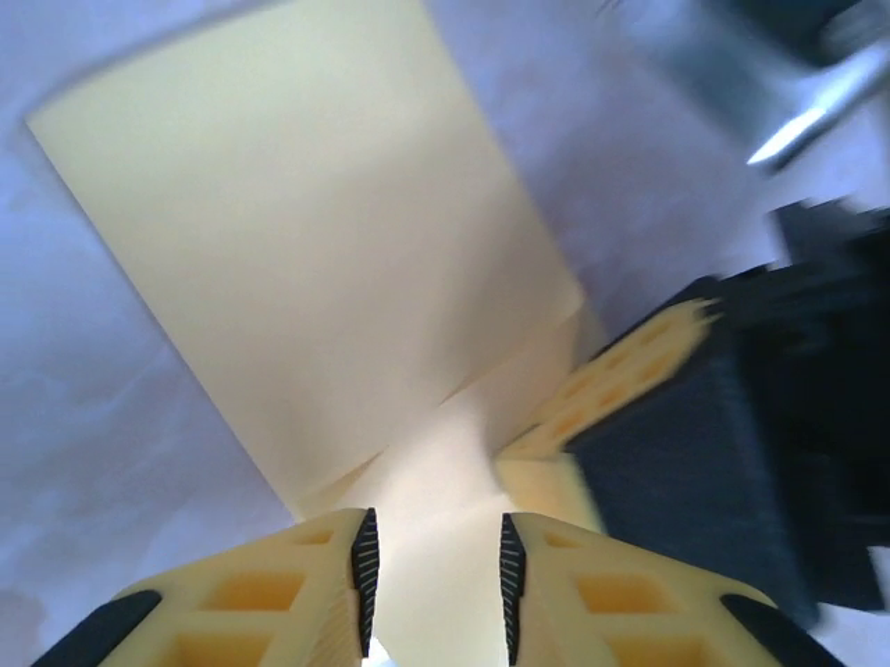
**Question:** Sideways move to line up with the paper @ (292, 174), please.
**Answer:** My estimate is 3.6 cm left.

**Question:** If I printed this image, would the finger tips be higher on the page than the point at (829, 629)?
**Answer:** Yes.

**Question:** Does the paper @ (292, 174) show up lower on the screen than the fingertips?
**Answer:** No.

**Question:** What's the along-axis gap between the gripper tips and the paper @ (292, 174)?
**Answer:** About 6.8 cm.

